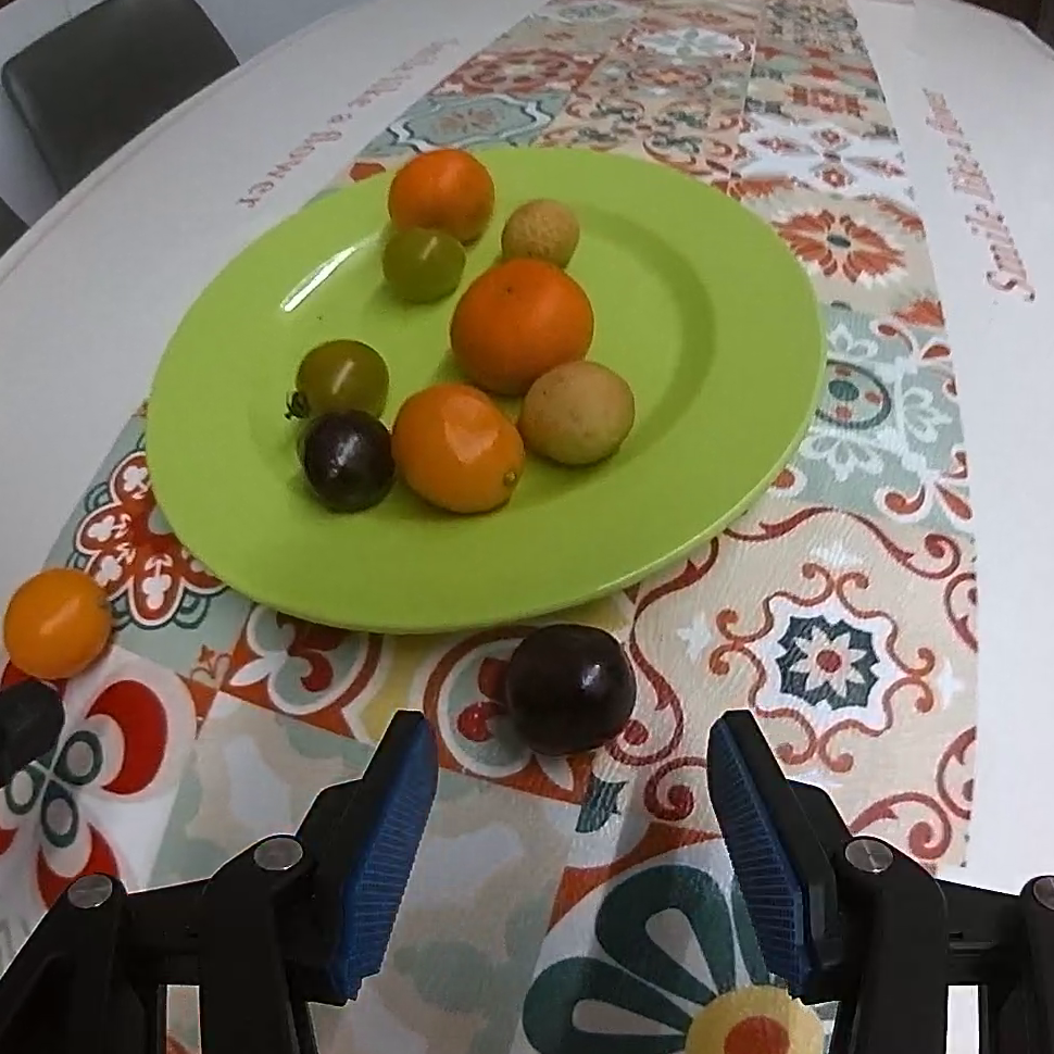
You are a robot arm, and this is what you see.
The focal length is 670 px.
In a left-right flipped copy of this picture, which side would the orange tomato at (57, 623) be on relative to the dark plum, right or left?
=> Right.
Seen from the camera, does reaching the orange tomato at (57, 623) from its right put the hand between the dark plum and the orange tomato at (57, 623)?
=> Yes.
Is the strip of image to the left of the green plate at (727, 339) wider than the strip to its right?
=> Yes.
